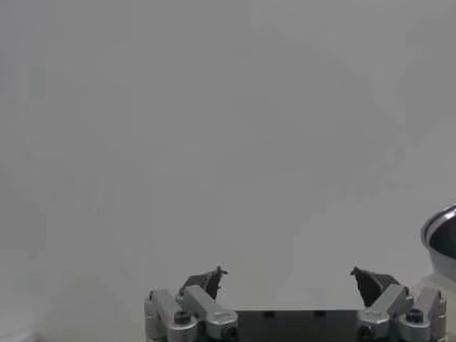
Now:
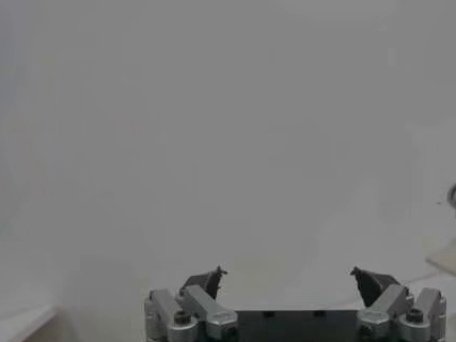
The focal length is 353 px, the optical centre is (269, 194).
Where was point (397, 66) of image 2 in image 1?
[379, 96]
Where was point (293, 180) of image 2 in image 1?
[277, 205]
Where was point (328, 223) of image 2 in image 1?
[312, 248]
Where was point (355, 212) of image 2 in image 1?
[338, 237]
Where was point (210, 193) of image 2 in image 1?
[195, 219]
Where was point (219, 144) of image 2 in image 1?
[204, 170]
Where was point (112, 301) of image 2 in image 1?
[94, 327]
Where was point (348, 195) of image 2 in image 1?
[332, 220]
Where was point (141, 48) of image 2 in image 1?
[127, 76]
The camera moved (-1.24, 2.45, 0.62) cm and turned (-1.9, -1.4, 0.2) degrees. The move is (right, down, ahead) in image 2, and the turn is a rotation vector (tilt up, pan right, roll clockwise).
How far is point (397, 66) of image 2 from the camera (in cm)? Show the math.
Match in image 1: (379, 96)
Lens distortion: small
With the camera's turn undone = (379, 96) rotated by (1.9, 1.4, -0.2) degrees = (389, 82)
Disparity in y = 82 − 66 = 16 px
Pixels from centre = 82 − 194 = -112 px
Depth = (focal length × move down − pixels from centre × move ahead) / disparity = (353 × 2.45 − (-112) × 0.62) / 16 = (864.85 − (-69.44)) / 16 = 934.29 / 16 = 58.4 cm
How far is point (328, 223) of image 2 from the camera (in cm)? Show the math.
Match in image 1: (312, 248)
Lens distortion: small
With the camera's turn undone = (312, 248) rotated by (1.9, 1.4, -0.2) degrees = (321, 236)
Disparity in y = 236 − 223 = 13 px
Pixels from centre = 236 − 194 = 42 px
Depth = (focal length × move down − pixels from centre × move ahead) / disparity = (353 × 2.45 − 42 × 0.62) / 13 = (864.85 − 26.04) / 13 = 838.81 / 13 = 64.5 cm
